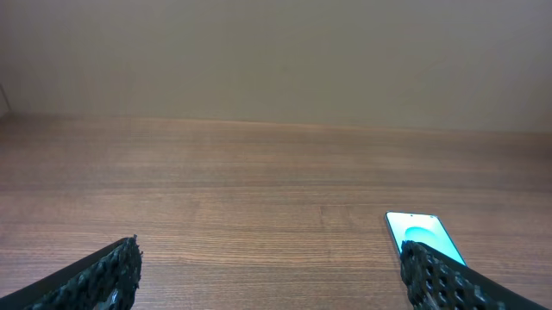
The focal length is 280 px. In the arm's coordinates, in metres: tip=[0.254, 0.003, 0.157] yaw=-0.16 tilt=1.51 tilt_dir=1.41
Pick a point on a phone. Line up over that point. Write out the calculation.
Phone: pixel (417, 227)
Spot straight below the gripper: below the image
Offset right in the image: about 0.184 m
Offset up in the image: about 0.195 m
Image right, in the arm's axes = (cos(yaw), sin(yaw)) = (cos(-0.16), sin(-0.16)) = (0.987, -0.159)
Image up, in the arm's axes = (-sin(yaw), cos(yaw)) = (0.159, 0.987)
Move = offset right * image right + offset up * image up = 0.184 * (0.987, -0.159) + 0.195 * (0.159, 0.987) = (0.213, 0.163) m
New position = tip + move = (0.254, 0.003) + (0.213, 0.163) = (0.467, 0.166) m
Distance to move = sqrt(0.213^2 + 0.163^2) = 0.268 m
Lined up before moving (within 0.02 m)? 0.268 >= 0.02, so no
